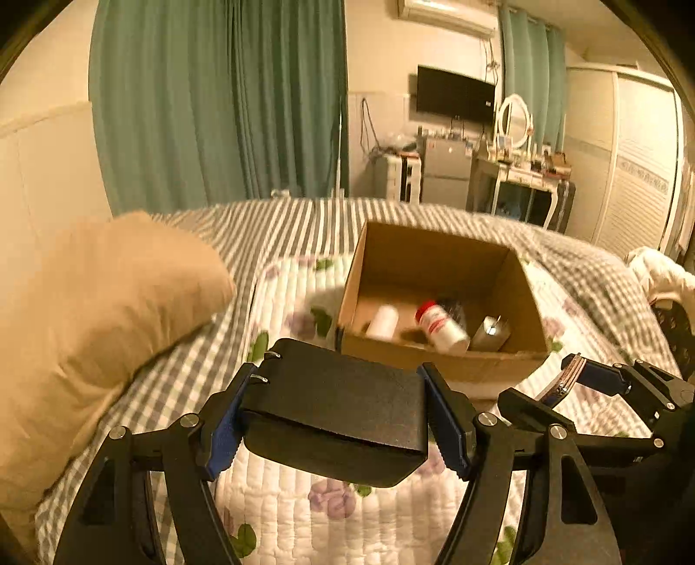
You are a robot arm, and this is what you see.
**Question:** Determine the distance from the point at x=484, y=394 to the red-capped white bottle at x=443, y=328.
**Answer:** Approx. 0.092 m

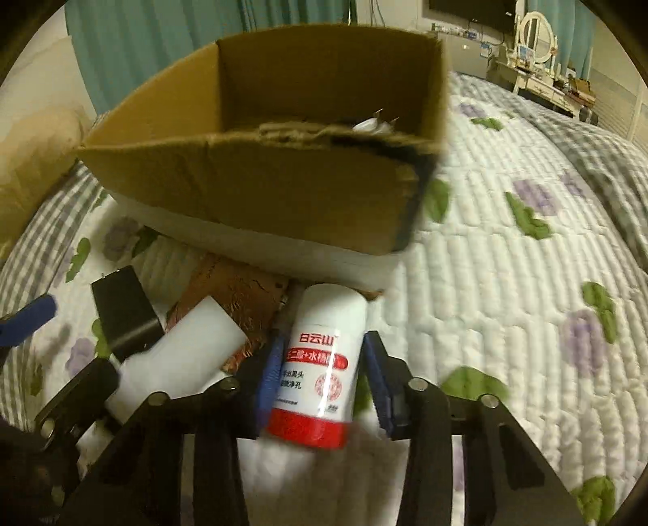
**Question:** Determine the distance from the point at x=387, y=399 to the red cap at x=308, y=429.
**Answer:** Approx. 0.035 m

